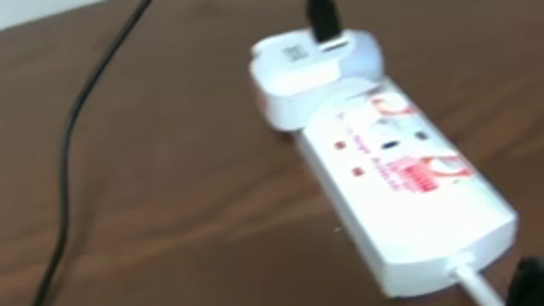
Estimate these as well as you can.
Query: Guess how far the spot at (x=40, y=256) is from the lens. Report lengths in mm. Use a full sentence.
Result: In this image, the depth of the spot at (x=40, y=256) is roughly 326 mm.
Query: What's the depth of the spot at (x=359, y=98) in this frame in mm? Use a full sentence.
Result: In camera coordinates, the spot at (x=359, y=98) has a depth of 348 mm.
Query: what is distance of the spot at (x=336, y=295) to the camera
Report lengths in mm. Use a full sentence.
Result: Seen from the camera, the spot at (x=336, y=295) lies at a depth of 288 mm.
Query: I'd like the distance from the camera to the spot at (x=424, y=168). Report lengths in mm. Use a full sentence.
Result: The photo places the spot at (x=424, y=168) at a depth of 308 mm.
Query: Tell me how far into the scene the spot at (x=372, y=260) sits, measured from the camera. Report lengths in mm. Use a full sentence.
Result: The distance between the camera and the spot at (x=372, y=260) comes out to 288 mm.
